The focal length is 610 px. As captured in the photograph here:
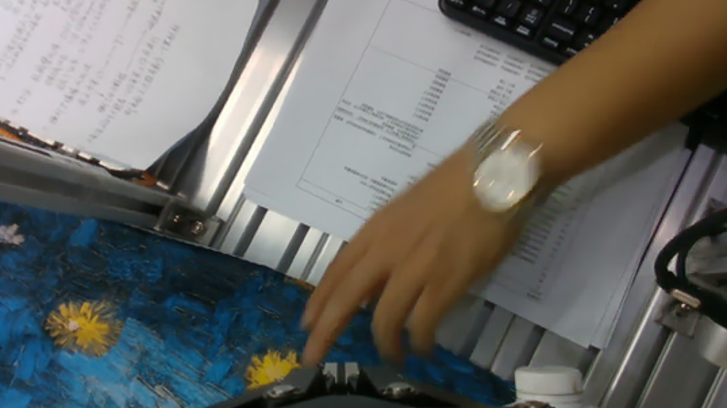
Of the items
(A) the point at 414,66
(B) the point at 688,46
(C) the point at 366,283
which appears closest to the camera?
(B) the point at 688,46

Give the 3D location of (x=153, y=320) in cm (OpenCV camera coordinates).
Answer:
(-17.4, 9.7, 50.3)

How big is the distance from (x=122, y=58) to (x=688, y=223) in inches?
19.12

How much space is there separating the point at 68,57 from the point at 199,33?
0.127 metres

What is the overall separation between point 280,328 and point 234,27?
0.860 feet

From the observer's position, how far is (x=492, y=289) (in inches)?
18.39

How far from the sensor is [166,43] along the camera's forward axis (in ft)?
1.776

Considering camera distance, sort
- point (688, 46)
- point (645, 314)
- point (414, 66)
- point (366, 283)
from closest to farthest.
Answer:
point (688, 46) < point (366, 283) < point (645, 314) < point (414, 66)

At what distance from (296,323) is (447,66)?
0.241 metres

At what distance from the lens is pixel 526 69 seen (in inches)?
19.21

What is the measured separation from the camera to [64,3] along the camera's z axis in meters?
0.565

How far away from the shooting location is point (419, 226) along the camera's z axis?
1.265ft

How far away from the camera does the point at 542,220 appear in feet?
1.539

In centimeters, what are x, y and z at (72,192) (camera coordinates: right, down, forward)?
(-17.8, -0.7, 37.2)

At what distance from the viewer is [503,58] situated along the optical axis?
0.492 m

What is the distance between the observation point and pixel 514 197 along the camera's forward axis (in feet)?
1.177

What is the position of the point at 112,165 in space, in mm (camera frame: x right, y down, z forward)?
(-210, -32, 510)

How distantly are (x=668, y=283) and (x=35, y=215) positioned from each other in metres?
0.499

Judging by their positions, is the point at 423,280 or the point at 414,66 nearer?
the point at 423,280

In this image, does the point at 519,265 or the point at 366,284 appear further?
the point at 519,265

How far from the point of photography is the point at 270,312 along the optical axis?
492mm

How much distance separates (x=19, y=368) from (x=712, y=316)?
518 mm
